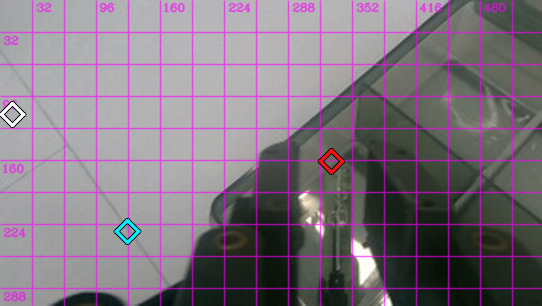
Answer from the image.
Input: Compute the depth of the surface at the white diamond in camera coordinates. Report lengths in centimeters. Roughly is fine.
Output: Roughly 20 centimetres
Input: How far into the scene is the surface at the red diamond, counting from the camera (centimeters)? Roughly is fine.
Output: Roughly 16 centimetres
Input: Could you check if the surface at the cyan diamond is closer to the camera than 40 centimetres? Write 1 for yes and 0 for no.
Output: 1
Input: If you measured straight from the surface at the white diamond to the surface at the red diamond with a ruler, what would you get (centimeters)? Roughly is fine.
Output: Roughly 15 centimetres
